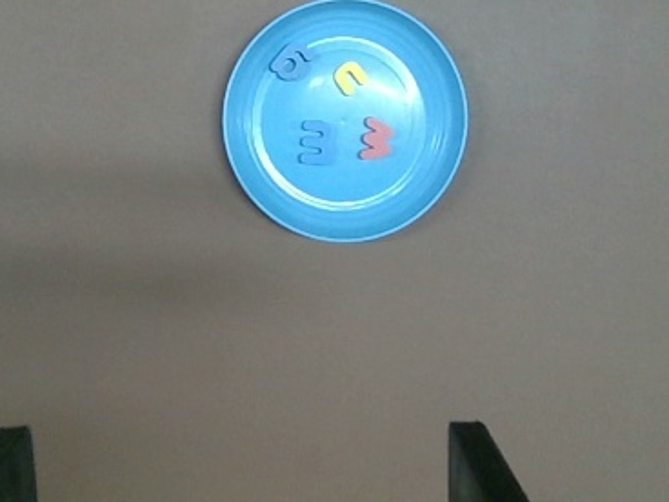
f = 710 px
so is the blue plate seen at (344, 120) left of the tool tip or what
no

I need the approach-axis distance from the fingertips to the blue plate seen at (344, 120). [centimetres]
43.1 cm

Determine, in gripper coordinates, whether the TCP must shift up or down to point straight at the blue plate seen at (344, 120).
up

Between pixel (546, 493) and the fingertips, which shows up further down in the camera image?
pixel (546, 493)

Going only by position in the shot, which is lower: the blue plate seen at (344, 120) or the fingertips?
the fingertips

